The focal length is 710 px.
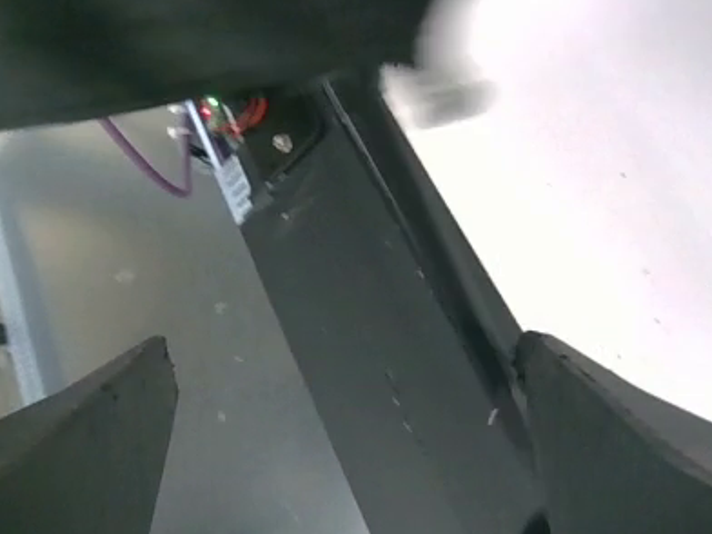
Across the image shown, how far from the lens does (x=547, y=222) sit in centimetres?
43.1

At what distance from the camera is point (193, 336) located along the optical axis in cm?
61.2

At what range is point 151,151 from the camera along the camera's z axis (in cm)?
67.2

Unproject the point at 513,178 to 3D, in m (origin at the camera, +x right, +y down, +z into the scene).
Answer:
(0.098, -0.056, 0.447)

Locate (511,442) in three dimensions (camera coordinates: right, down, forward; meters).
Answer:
(0.094, 0.107, 0.434)

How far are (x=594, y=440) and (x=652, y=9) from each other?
370 mm

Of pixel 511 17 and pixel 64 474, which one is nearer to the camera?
pixel 64 474

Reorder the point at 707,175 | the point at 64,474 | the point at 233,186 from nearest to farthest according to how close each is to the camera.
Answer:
1. the point at 64,474
2. the point at 707,175
3. the point at 233,186

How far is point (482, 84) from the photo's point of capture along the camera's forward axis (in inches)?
18.31

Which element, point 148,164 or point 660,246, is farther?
point 148,164

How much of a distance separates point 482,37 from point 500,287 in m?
0.167

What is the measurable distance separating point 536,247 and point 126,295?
412 millimetres

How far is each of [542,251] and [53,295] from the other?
544 millimetres

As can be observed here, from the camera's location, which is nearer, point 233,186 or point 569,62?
point 569,62

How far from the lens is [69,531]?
9.6 centimetres

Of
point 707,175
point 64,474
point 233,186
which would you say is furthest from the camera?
point 233,186

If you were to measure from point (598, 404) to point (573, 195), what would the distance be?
337mm

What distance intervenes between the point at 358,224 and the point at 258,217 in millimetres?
101

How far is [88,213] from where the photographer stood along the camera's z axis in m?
0.732

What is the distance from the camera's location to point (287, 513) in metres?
0.531

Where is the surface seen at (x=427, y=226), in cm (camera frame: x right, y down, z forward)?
(4.7, -2.9, 48.3)

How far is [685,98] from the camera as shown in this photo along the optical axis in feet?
1.281

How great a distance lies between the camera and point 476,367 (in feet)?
1.481
